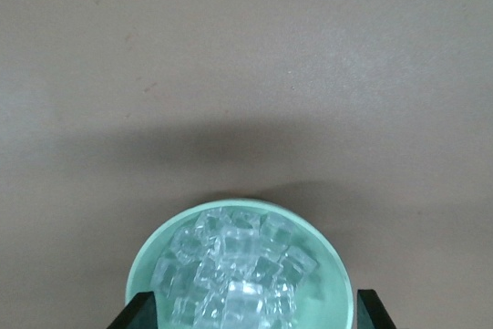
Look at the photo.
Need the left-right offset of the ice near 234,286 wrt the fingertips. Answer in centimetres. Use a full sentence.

Relative to the jaws, the side-to-side position of the ice near 234,286 is 1.9 centimetres to the left.

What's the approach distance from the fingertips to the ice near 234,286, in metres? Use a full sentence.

Along the tool axis, the ice near 234,286 sits beyond the tool tip by 0.066 metres.

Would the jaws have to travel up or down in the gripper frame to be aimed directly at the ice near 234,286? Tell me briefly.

Shift down.

